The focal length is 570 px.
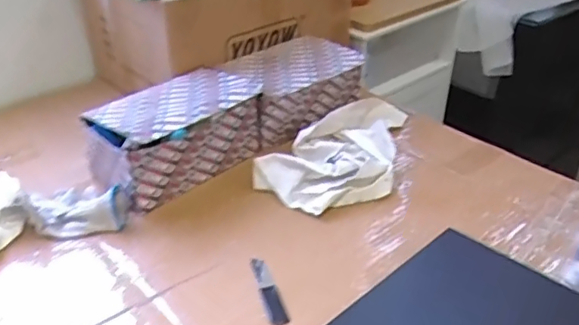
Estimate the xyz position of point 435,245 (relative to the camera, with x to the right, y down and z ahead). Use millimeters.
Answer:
(187, 106, 726)

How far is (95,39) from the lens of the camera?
1.16 m

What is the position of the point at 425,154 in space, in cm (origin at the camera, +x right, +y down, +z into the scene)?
(24.0, -1.3, 100.1)

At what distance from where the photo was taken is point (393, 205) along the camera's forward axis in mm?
860

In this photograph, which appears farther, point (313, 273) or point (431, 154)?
point (431, 154)

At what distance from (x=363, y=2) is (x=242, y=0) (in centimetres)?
48.6

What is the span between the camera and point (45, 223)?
2.585 ft

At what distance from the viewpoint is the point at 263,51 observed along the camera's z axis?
1.08m

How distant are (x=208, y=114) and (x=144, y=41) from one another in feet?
0.88

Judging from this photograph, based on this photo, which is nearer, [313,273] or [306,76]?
[313,273]

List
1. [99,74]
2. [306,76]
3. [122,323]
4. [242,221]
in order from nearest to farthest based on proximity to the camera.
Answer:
[122,323]
[242,221]
[306,76]
[99,74]

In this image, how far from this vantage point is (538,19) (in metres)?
1.80

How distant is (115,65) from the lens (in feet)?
3.76

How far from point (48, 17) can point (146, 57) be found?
45.1cm

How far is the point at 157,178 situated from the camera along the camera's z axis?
80.7 centimetres

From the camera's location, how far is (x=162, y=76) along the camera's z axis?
103.3 centimetres

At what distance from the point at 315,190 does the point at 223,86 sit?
8.91 inches

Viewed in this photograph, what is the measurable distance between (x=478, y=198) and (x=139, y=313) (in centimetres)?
56.6

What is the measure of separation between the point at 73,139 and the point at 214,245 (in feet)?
1.23

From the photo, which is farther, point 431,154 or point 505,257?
point 431,154

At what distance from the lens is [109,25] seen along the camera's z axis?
3.582 ft

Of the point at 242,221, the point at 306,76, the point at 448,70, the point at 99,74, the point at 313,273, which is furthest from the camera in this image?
the point at 448,70

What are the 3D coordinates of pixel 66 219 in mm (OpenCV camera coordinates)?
(-310, 79, 788)
